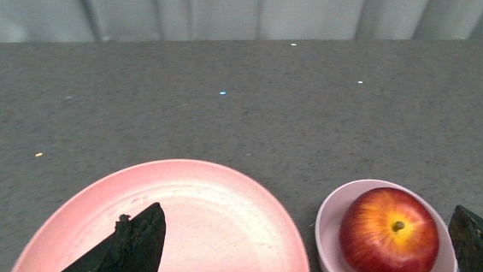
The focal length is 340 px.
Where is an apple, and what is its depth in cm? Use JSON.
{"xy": [388, 234], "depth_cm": 26.3}
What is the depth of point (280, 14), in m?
0.523
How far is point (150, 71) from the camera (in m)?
0.469
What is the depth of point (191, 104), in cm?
43.6
